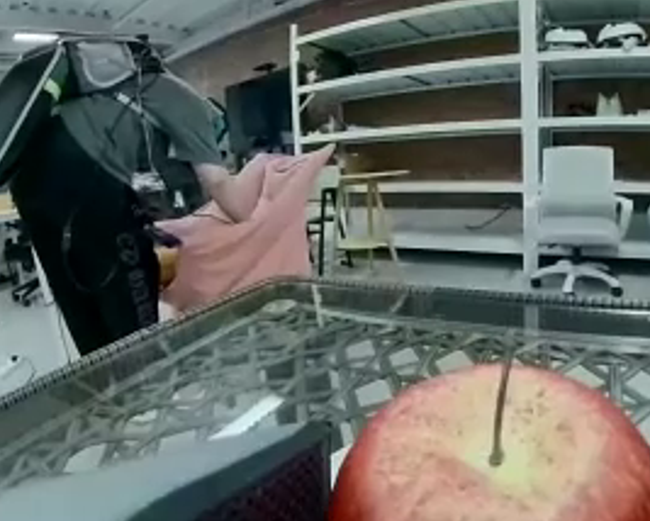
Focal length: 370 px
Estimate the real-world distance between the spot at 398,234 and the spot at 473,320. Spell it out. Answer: two hundred ninety-four centimetres
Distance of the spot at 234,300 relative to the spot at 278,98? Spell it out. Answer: three hundred eighty centimetres
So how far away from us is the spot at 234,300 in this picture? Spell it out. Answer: forty-one centimetres
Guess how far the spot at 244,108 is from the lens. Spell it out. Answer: four hundred fourteen centimetres
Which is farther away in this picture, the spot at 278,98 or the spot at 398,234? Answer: the spot at 278,98
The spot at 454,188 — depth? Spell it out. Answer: two hundred sixty-two centimetres
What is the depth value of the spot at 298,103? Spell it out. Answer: three hundred twenty-eight centimetres
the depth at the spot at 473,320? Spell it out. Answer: twenty-nine centimetres
